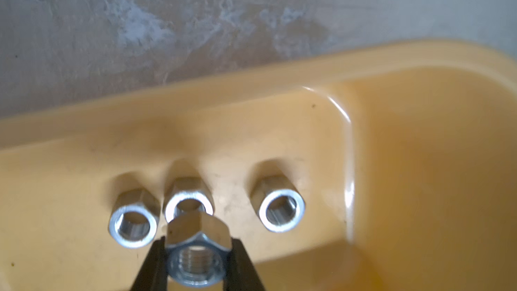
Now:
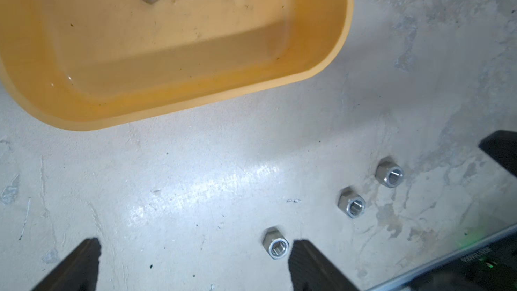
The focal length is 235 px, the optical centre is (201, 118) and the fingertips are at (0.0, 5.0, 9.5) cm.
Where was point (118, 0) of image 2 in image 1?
[81, 232]
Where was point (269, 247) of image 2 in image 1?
out of view
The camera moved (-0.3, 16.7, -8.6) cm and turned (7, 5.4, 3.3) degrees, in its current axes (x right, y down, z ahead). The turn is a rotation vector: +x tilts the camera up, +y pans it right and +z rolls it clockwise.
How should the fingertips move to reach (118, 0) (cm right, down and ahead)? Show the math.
In image 1: (81, 232)
Lens distortion: small
Without the rotation = (81, 232) rotated by (-7, -5.4, -3.3) degrees = (50, 286)
Shift in y = 286 - 0 = 286 px
Pixels from centre = 286 - 118 = 168 px
Depth = (focal length * move down - pixels from centre * move ahead) / shift = (235 * 16.7 - 168 * (-8.6)) / 286 = (3924.5 - (-1444.8)) / 286 = 5369.3 / 286 = 18.8 cm
Right of the camera ≈ -6.6 cm
Down from the camera ≈ -8.8 cm
Offset = (right, down, depth) - fingertips = (-6.6, -8.8, 18.8) - (0.0, 5.0, 9.5) = (-6.6, -13.8, 9.3) cm
Between the fingers? no
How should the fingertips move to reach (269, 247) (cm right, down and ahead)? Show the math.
In image 1: out of view, so can't triangulate
Depth by eye ≈ 25.6 cm
Right of the camera ≈ 7.5 cm
Down from the camera ≈ 13.2 cm
Offset = (right, down, depth) - fingertips = (7.5, 13.2, 25.6) - (0.0, 5.0, 9.5) = (7.5, 8.2, 16.1) cm
Between the fingers? no
